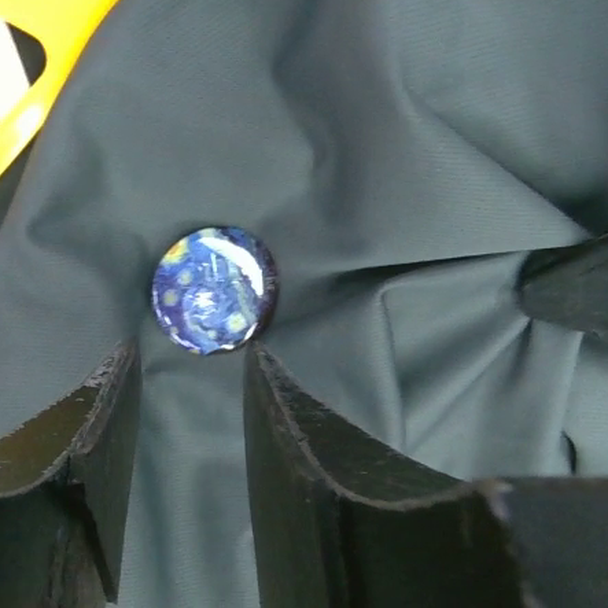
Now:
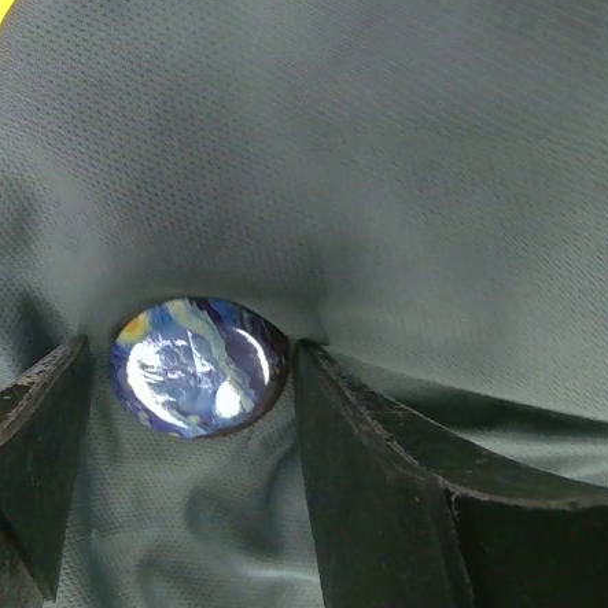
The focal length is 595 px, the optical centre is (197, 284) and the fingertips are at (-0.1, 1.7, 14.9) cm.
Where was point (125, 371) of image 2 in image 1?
[165, 288]
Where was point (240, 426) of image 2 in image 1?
[245, 339]
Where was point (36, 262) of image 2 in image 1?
[104, 204]
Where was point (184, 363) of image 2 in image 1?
[208, 281]
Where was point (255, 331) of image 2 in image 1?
[259, 253]
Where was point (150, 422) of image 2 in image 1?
[179, 337]
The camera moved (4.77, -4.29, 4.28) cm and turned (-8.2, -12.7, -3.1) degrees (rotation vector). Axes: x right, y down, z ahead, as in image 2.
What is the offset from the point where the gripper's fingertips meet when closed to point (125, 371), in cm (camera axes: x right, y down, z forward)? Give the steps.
Match in image 1: (165, 288)
Lens distortion: small
With the camera's turn undone = (165, 288) rotated by (8.2, 12.7, 3.1) degrees = (301, 203)
Shift in x = 301 − 125 = 176 px
Pixels from centre = 301 − 197 = 104 px
Depth = (focal length × move right − pixels from centre × move ahead) ÷ shift = (595 × 4.77 − 104 × 4.28) ÷ 176 = (2838.15 − 445.12) ÷ 176 = 2393.03 ÷ 176 = 13.6 cm
Right of the camera = (x − centre x) × depth ÷ focal length = (125 − 197) × 13.6 ÷ 595 = -1.6 cm
Down from the camera = (y − centre y) × depth ÷ focal length = (371 − 284) × 13.6 ÷ 595 = 2.0 cm
From the fingertips = (right, down, depth) − fingertips = (-1.6, 2.0, 13.6) − (-0.1, 1.7, 14.9) = (-1.5, 0.3, -1.3) cm
Between the fingers? yes
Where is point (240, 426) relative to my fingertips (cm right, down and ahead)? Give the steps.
Match in image 1: (245, 339)
Lens distortion: small
With the camera's turn undone = (245, 339) rotated by (8.2, 12.7, 3.1) degrees = (381, 260)
Shift in y = 260 − 426 = -166 px
Pixels from centre = 260 − 284 = -24 px
Depth = (focal length × move down − pixels from centre × move ahead) ÷ shift = (595 × (-4.29) − (-24) × 4.28) ÷ (-166) = (-2552.55 − (-102.72)) ÷ (-166) = -2449.83 ÷ (-166) = 14.8 cm
Right of the camera = (x − centre x) × depth ÷ focal length = (240 − 197) × 14.8 ÷ 595 = 1.1 cm
Down from the camera = (y − centre y) × depth ÷ focal length = (426 − 284) × 14.8 ÷ 595 = 3.5 cm
From the fingertips = (right, down, depth) − fingertips = (1.1, 3.5, 14.8) − (-0.1, 1.7, 14.9) = (1.2, 1.8, -0.1) cm
Between the fingers? maybe
